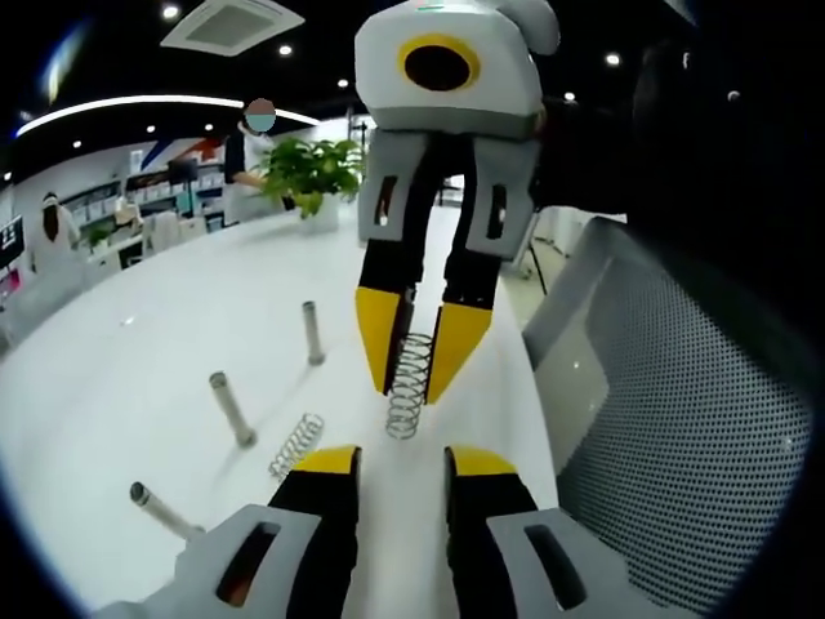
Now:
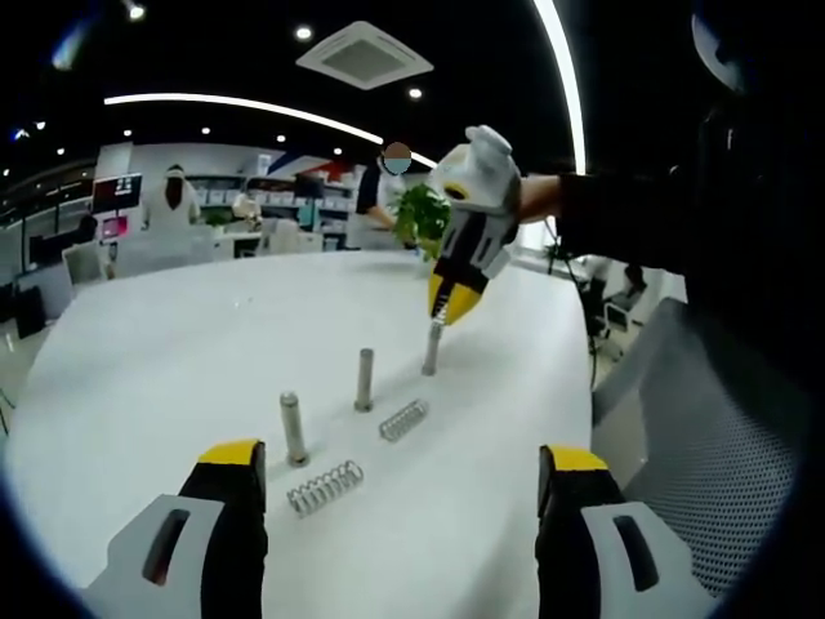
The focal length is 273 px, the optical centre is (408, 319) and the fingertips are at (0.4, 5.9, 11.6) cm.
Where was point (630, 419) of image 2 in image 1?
[580, 353]
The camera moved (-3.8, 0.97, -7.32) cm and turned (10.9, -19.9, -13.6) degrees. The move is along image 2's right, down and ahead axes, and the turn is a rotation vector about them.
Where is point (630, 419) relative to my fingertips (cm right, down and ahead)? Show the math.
Same point in image 1: (580, 353)
Lens distortion: too large to triangulate
Estimated depth ~ 21.3 cm
Right of the camera ~ 24.7 cm
Down from the camera ~ 11.1 cm
From the fingertips = (right, down, depth) - fingertips = (24.7, 11.1, 21.3) - (0.4, 5.9, 11.6) = (24.3, 5.2, 9.7) cm
Between the fingers? no
